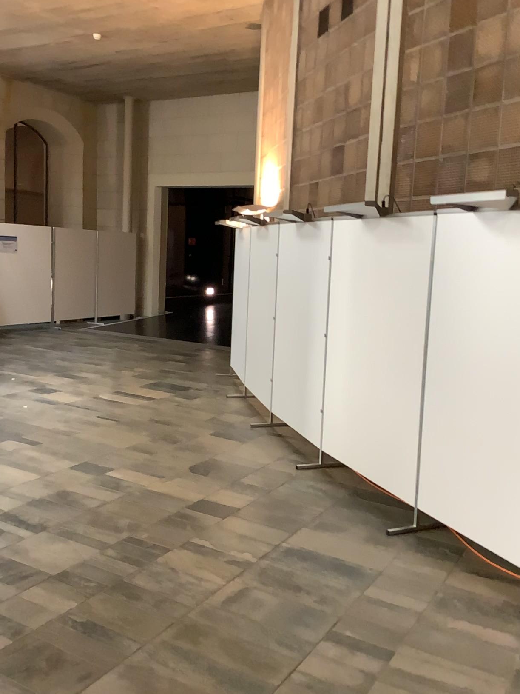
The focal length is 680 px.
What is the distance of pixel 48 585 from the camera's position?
3341 millimetres

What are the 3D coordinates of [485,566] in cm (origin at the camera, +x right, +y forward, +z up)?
(121, 372, -118)

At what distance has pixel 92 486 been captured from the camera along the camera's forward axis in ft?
15.2

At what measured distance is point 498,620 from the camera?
3.21 metres

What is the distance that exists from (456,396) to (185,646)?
1.98 metres

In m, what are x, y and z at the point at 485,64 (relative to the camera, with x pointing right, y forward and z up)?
(1.33, 3.94, 1.66)

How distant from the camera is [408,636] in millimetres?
3072

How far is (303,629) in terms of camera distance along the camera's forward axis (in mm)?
3087

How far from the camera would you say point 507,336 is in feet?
11.5

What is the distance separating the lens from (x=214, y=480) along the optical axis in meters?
4.90

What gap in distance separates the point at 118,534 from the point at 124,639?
1.04 meters

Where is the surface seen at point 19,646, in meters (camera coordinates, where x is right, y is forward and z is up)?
(-0.99, 2.85, -1.23)

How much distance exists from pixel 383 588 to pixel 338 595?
0.81ft

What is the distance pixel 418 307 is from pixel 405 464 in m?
1.00

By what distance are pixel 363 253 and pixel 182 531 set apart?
2207 millimetres

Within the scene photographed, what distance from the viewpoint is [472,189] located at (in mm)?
4054

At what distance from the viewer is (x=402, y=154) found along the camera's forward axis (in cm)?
470

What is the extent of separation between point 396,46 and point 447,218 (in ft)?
5.24
